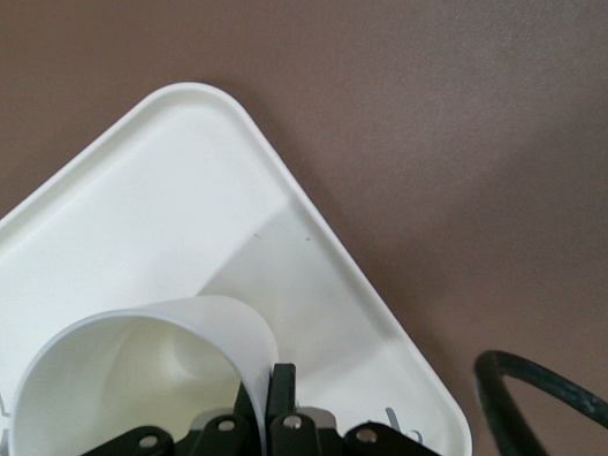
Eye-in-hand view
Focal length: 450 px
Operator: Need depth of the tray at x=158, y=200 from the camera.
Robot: 8.3 inches.
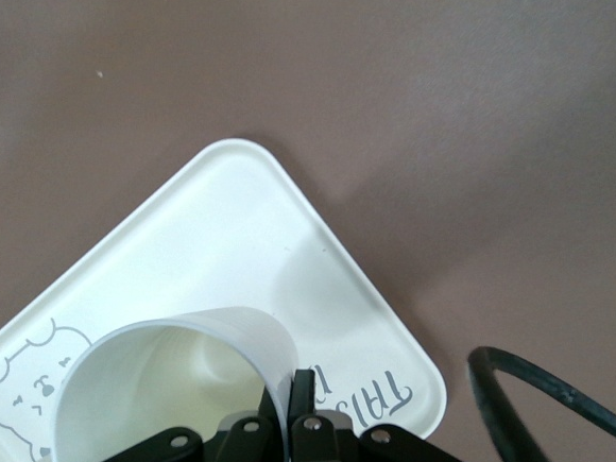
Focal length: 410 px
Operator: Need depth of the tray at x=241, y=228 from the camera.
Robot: 10.3 inches.
